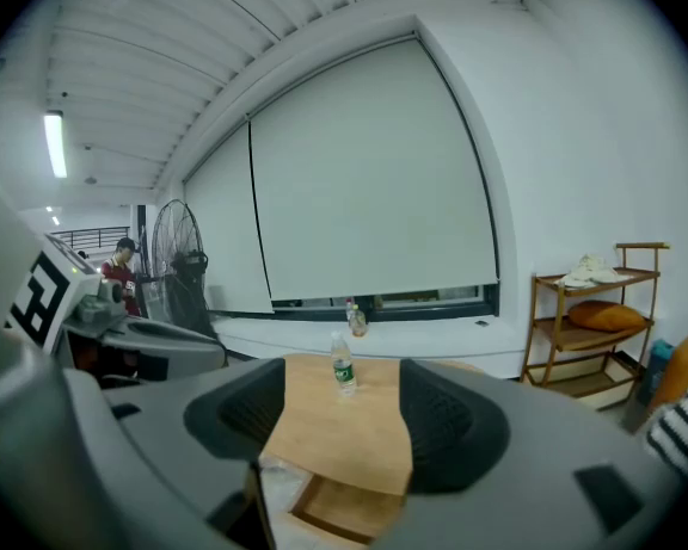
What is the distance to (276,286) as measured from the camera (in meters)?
1.578

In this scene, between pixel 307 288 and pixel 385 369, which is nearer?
pixel 385 369

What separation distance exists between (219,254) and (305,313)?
1.329 meters

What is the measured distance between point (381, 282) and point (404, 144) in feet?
2.997

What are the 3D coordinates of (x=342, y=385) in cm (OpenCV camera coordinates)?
(-0.4, 37.2, 55.1)

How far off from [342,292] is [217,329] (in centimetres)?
166.8

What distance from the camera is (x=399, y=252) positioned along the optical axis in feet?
3.667

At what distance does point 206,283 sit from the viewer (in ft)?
7.159

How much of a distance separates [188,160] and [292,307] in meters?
2.572

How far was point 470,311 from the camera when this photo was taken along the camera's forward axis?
109.3cm

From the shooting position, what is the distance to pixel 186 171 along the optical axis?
6.550 ft

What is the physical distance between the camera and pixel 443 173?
3.052ft

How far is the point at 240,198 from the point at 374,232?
144.1 cm

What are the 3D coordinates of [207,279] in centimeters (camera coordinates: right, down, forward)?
(-190.8, 7.1, 215.1)

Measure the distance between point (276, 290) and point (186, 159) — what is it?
7.825 ft

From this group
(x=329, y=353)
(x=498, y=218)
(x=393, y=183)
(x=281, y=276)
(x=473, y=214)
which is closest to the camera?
(x=498, y=218)

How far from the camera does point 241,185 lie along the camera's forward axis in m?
1.594

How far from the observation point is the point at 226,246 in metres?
1.835

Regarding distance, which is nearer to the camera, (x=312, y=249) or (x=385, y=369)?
(x=385, y=369)

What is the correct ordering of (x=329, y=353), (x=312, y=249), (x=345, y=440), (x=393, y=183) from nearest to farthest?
(x=345, y=440) < (x=393, y=183) < (x=329, y=353) < (x=312, y=249)

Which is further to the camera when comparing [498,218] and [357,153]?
[357,153]

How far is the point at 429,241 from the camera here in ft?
3.400

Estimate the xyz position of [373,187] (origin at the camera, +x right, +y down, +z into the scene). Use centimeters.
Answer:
(19.5, -57.1, 111.2)
